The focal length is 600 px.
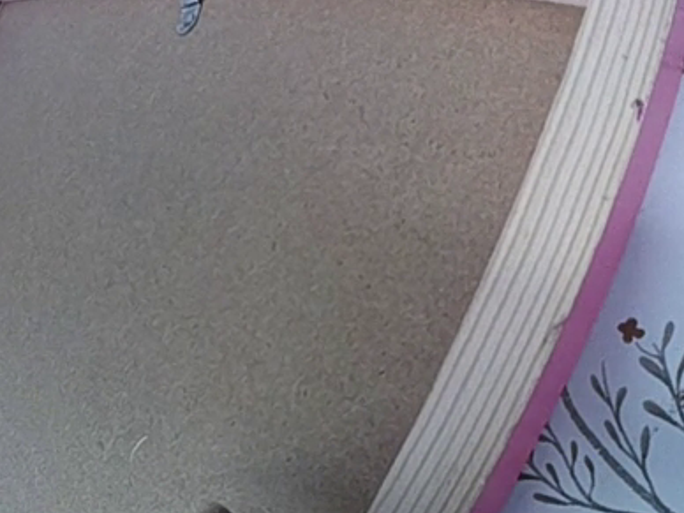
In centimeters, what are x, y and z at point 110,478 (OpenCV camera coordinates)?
(-5.9, 5.7, 13.8)

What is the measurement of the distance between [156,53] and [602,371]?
15.3cm

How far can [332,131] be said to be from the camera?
0.420 ft

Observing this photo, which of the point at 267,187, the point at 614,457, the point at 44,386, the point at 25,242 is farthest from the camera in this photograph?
the point at 25,242

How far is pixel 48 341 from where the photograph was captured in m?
0.167

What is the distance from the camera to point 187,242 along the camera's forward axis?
14.3 centimetres

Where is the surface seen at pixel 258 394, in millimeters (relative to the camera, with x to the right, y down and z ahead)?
(-17, 28, 120)

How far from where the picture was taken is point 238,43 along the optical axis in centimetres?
15.3

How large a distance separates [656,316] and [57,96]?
208 millimetres

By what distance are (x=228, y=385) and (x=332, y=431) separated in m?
0.028

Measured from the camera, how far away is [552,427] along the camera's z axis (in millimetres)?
95

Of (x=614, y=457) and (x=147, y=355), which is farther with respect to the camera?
(x=147, y=355)

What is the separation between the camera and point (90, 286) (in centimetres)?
16.1

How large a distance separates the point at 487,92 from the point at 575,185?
0.030 m

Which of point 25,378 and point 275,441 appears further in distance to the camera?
point 25,378

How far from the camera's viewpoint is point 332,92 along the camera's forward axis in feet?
0.429

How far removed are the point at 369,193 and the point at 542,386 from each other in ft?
0.169

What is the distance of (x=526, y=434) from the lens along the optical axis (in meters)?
0.090

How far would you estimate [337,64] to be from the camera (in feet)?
0.435

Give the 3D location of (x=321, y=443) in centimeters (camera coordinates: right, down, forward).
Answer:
(-0.4, 3.5, 11.0)

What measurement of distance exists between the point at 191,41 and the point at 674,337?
0.146 metres

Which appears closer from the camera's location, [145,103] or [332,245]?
[332,245]

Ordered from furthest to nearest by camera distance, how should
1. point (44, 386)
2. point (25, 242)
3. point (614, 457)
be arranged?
point (25, 242), point (44, 386), point (614, 457)
